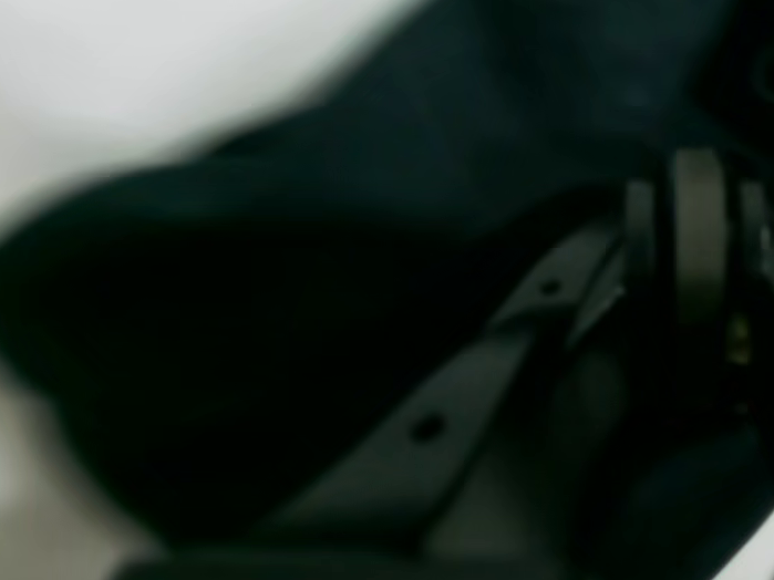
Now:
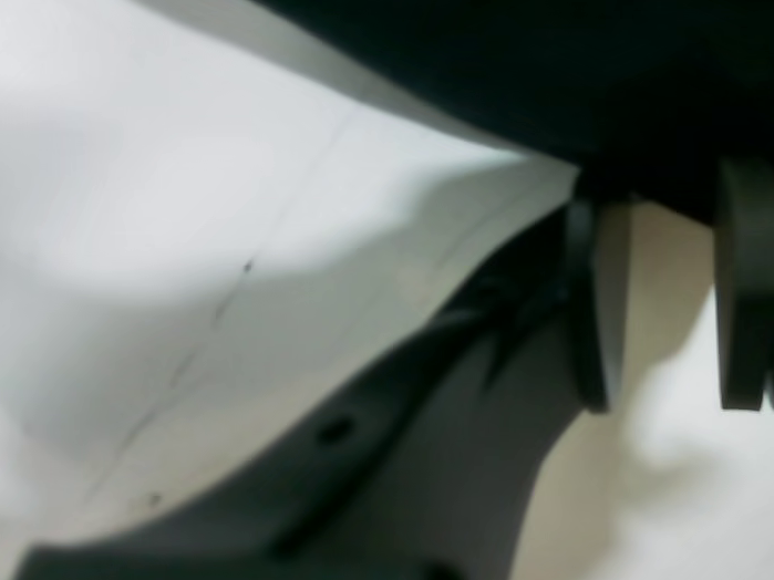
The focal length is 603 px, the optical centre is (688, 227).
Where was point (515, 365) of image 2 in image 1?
on the gripper
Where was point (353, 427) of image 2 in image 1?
on the gripper
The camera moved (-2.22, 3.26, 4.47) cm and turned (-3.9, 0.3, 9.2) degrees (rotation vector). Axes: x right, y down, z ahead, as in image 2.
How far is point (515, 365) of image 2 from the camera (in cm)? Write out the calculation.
Match in image 1: it moves with the camera, so can't triangulate
Depth by eye: about 7.7 cm
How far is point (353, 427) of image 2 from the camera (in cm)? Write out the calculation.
Match in image 1: it moves with the camera, so can't triangulate
Depth by eye: about 6.0 cm
